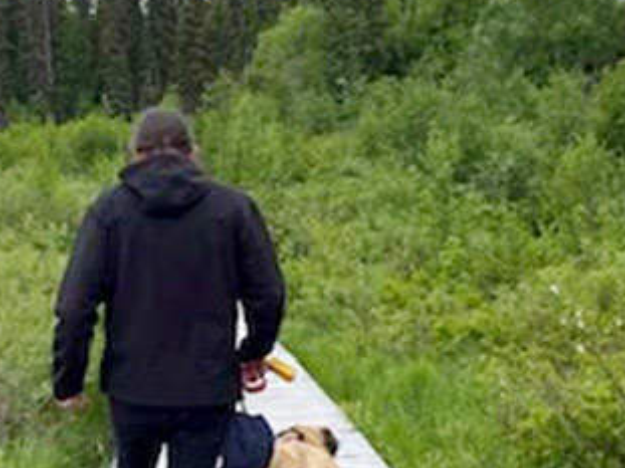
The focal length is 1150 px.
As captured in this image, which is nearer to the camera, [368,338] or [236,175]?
[368,338]

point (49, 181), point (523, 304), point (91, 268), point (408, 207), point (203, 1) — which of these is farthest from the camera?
point (203, 1)

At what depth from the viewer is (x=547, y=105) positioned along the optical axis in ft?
95.3

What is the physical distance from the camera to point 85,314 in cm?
387

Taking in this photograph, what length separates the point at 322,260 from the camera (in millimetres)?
19500

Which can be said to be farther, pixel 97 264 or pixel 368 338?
pixel 368 338

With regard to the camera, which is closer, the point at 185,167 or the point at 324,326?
the point at 185,167

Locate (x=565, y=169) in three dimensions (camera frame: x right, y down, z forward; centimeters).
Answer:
(468, -120, 2189)

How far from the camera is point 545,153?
24.7 m

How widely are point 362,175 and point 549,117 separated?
4549 millimetres

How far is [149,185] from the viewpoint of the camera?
3812 mm

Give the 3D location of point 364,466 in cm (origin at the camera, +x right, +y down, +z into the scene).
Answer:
(34, 153, 764)

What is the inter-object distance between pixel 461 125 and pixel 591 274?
46.3 ft

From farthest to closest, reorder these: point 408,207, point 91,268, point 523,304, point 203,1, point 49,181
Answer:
point 203,1
point 49,181
point 408,207
point 523,304
point 91,268

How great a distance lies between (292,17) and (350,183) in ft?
74.9

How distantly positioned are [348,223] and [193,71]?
3928 centimetres

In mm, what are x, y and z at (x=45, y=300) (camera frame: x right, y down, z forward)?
(-2871, 714, 12231)

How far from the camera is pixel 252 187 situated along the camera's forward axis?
96.2ft

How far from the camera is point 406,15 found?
157ft

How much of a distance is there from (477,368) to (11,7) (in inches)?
2632

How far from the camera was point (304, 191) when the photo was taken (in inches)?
1066

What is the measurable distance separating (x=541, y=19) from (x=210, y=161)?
15.3 meters

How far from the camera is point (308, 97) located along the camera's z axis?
139 feet
